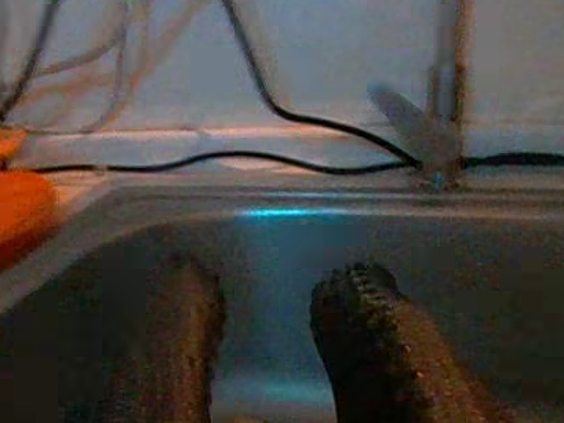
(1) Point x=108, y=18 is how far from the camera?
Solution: ~441 mm
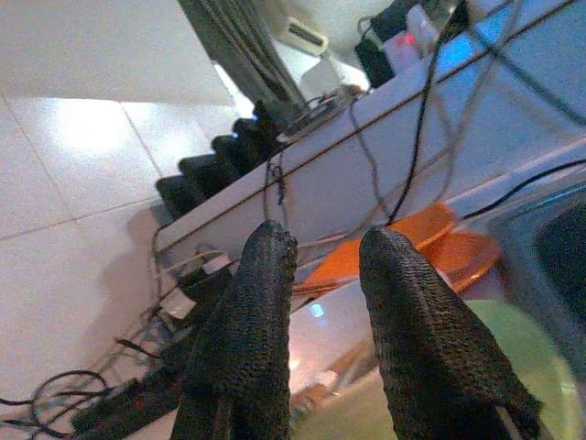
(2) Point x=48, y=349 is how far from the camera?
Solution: ~560 mm
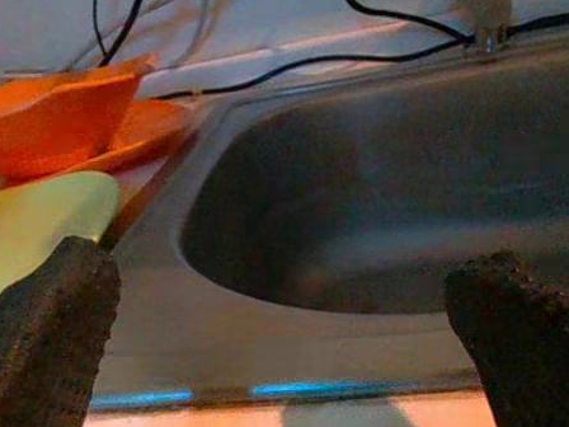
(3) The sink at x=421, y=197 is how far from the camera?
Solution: ~462 mm
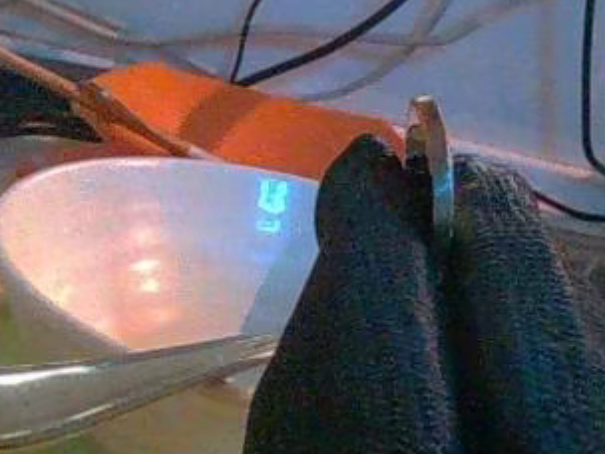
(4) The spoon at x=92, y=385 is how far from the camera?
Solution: ~136 mm
